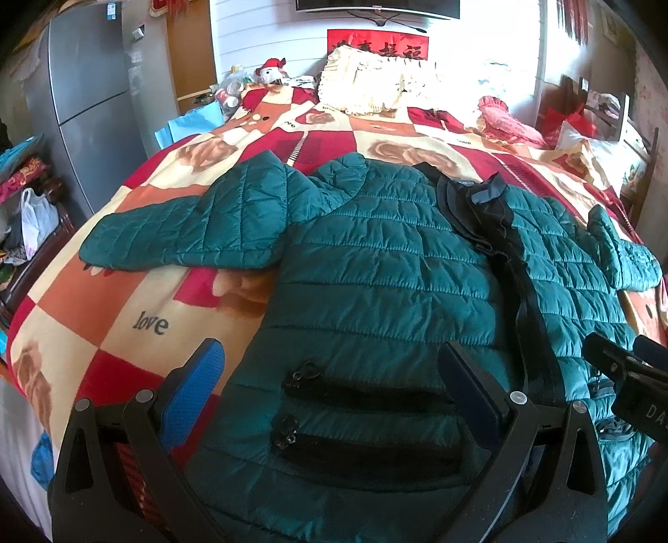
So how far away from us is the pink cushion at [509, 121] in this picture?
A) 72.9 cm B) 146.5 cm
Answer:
A
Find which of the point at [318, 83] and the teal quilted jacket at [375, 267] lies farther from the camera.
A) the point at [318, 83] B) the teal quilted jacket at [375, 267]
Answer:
A
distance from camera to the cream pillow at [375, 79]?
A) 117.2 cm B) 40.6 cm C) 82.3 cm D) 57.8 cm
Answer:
C
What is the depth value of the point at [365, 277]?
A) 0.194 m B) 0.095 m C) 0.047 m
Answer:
A
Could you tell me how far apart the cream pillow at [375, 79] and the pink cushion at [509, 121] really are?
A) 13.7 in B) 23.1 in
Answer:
B
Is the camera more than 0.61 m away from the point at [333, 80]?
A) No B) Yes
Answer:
B
